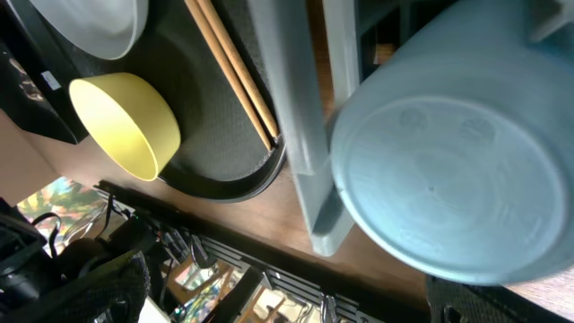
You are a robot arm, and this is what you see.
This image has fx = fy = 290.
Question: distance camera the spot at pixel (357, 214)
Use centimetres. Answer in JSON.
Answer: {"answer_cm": 8.7}

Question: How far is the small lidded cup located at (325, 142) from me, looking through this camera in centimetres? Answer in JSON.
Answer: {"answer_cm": null}

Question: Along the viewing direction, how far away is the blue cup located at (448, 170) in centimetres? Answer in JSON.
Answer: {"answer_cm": 6.4}

